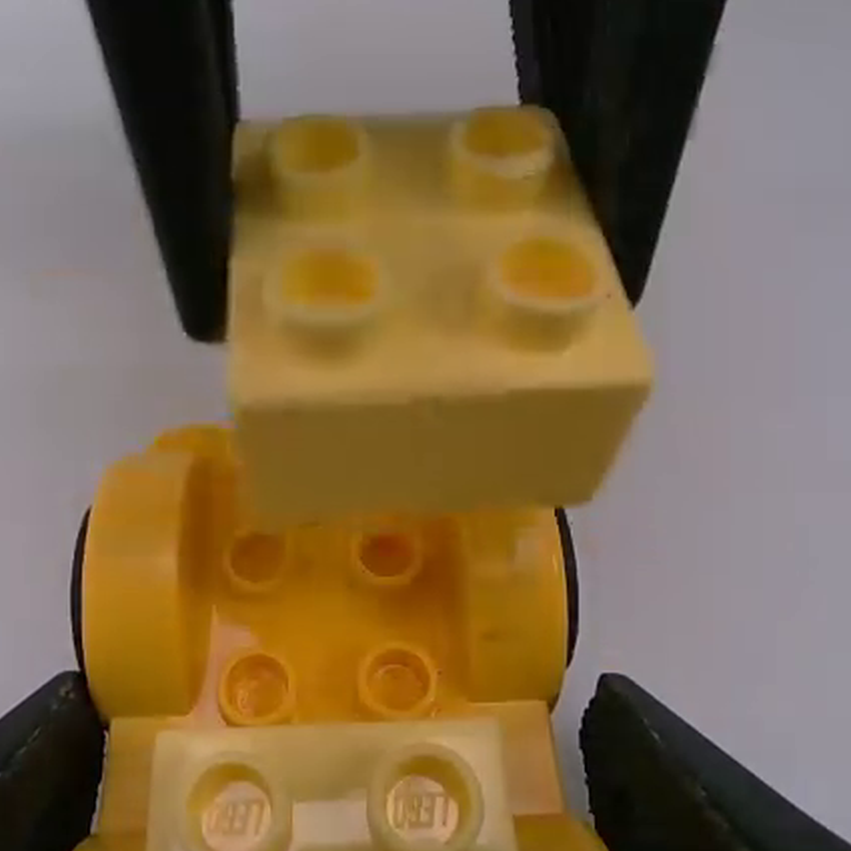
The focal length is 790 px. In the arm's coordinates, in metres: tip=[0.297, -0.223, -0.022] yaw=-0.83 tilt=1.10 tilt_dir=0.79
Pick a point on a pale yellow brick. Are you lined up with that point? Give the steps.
Pale yellow brick: pixel (335, 809)
Spot straight below the gripper: (335, 719)
Error right in the image ≈ 0.002 m
Error up in the image ≈ -0.014 m
Image right, in the arm's axes = (cos(yaw), sin(yaw)) = (cos(-0.83), sin(-0.83)) = (0.675, -0.738)
Image up, in the arm's axes = (-sin(yaw), cos(yaw)) = (0.738, 0.675)
Move = error right * image right + error up * image up = 0.002 * (0.675, -0.738) + (-0.014) * (0.738, 0.675) = (-0.009, -0.011) m
Goal = tip + move = (0.297, -0.223) + (-0.009, -0.011) = (0.288, -0.234) m
Distance to move = sqrt((-0.009)^2 + (-0.011)^2) = 0.014 m
Lined up (within 0.02 m)? 0.014 < 0.02, so yes
